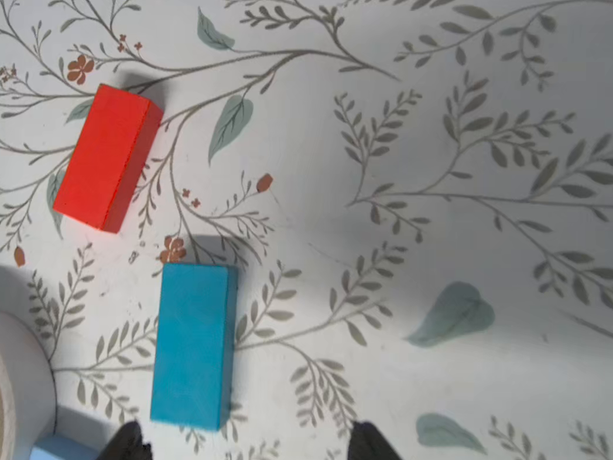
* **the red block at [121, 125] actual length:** 5.9cm
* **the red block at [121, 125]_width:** 3.2cm
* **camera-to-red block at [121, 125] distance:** 18.0cm
